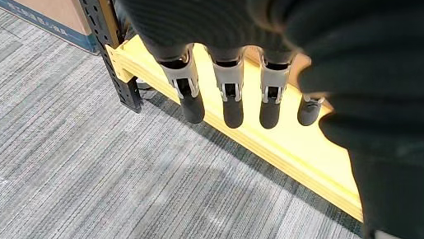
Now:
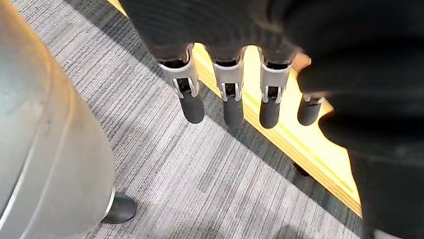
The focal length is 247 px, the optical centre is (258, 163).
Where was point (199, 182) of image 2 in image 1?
out of view
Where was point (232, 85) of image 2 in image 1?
on the gripper
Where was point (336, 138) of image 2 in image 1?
on the gripper
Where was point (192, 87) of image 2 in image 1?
on the gripper
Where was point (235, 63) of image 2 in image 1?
on the gripper
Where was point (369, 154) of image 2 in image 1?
on the gripper
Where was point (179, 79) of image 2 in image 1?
on the gripper
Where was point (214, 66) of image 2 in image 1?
on the gripper
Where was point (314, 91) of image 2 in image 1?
on the gripper
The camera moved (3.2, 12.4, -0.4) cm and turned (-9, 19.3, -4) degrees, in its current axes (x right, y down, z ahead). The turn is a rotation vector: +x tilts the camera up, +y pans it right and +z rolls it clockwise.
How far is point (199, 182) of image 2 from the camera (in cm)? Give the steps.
Same point in image 1: out of view, so can't triangulate
Estimated depth: about 62.8 cm
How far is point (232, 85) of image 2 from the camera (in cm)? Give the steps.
Same point in image 1: it moves with the camera, so can't triangulate
Estimated depth: about 14.8 cm
